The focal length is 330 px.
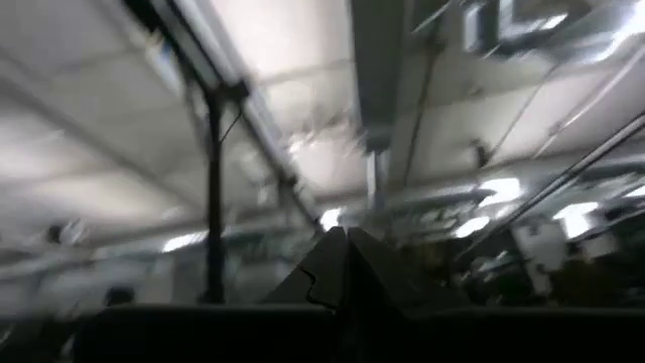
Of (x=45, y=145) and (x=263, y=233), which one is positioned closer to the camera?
(x=45, y=145)

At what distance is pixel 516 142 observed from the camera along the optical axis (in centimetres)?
303.5

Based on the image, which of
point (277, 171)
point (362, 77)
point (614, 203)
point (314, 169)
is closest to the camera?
point (362, 77)

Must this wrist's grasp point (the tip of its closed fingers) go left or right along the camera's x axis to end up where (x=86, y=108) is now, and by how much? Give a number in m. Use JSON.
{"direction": "left", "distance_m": 1.532}

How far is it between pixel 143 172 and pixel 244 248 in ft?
6.253

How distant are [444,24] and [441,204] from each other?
2.436 m

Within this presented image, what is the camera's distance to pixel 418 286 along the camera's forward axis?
0.067 meters

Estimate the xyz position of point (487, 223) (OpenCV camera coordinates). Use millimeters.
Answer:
(2218, 513, 4320)

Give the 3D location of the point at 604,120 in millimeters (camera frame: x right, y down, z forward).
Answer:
(2455, -550, 2803)

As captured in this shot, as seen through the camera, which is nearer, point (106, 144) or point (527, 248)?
point (106, 144)

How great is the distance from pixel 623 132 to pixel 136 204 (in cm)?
456.1

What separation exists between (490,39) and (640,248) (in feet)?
11.994

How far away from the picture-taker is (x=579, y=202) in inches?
151.55

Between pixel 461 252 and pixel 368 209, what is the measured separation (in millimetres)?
1775

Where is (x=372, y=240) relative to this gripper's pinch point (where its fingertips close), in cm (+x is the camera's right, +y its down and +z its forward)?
(0.5, -0.3, -1.5)

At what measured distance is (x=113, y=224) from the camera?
357.8cm

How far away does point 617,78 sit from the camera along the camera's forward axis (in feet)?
7.717

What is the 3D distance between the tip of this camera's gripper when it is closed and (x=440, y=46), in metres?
2.115

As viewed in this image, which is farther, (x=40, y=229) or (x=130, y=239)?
(x=130, y=239)

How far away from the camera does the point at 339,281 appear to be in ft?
0.229

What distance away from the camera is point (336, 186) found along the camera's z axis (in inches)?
134.48

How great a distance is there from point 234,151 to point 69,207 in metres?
1.892

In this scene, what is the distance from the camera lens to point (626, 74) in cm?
232.2

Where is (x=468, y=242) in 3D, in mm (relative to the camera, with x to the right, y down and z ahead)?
(2119, 826, 4662)

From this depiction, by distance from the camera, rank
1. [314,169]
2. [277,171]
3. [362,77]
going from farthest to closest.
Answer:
[314,169], [277,171], [362,77]

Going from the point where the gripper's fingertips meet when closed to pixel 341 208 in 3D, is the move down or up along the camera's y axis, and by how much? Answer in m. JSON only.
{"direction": "down", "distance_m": 0.253}

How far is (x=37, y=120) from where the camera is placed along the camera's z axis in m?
2.157
